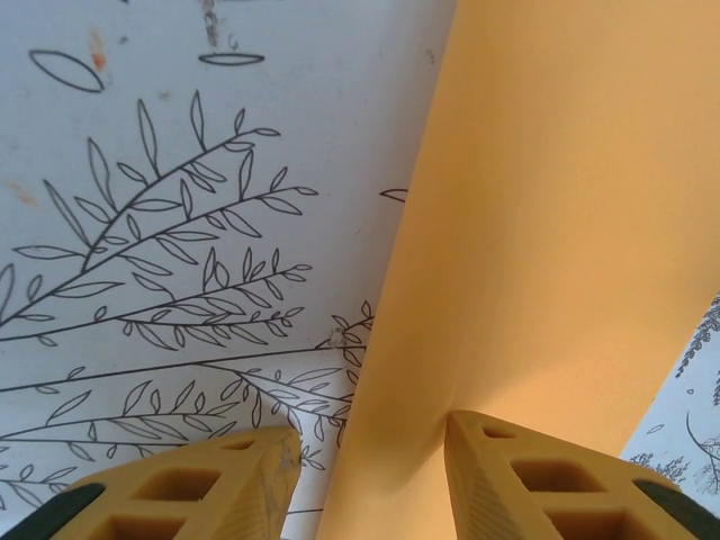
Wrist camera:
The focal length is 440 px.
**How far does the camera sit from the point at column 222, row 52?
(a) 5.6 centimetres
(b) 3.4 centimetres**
(a)

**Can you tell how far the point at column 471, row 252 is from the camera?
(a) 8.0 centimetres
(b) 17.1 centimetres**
(a)

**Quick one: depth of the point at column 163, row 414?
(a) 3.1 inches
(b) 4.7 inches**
(a)

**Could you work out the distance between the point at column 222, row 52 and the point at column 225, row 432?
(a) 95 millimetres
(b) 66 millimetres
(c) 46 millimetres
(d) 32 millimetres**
(b)

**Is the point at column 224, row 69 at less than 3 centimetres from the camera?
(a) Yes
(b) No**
(b)

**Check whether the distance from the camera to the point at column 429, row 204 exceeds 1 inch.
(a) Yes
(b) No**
(a)

